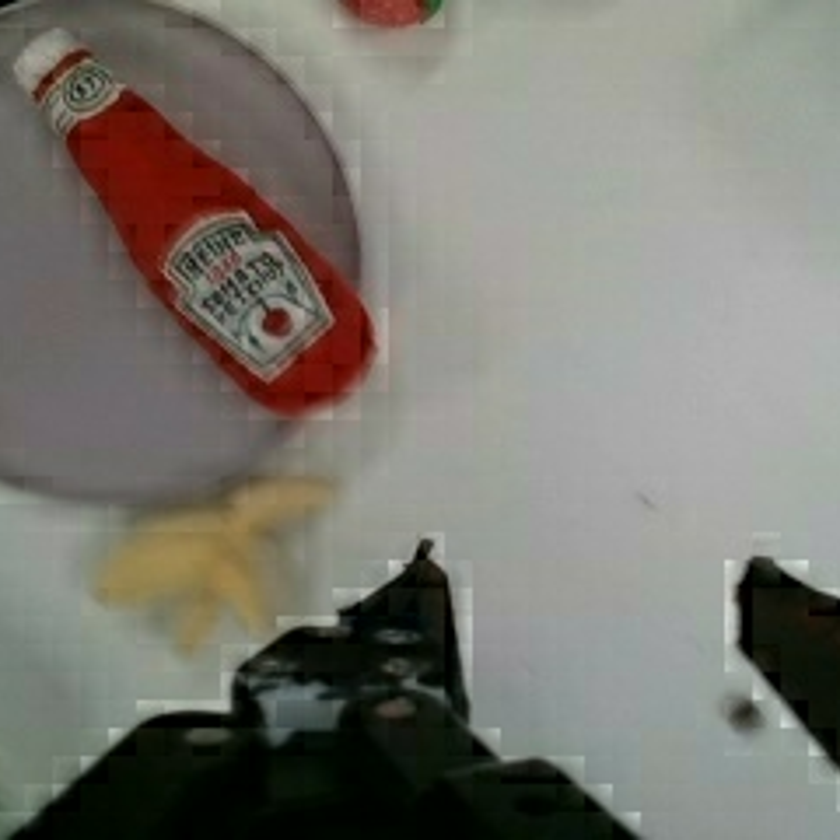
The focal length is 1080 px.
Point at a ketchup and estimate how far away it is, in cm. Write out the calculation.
Pixel: (211, 264)
Edges: (19, 59), (348, 388)
Apparent size = sqrt((348 - 19)^2 + (388 - 59)^2) = 465 px
Real size: about 20.9 cm
Distance from the camera = focal length * real size / apparent size = 1080 * 20.9 / 465 = 48.5 cm
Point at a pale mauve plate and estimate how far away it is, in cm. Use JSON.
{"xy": [1, 330], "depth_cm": 51.8}
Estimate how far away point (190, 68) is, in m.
0.512
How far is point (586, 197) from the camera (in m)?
0.538
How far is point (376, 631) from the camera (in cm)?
13.4
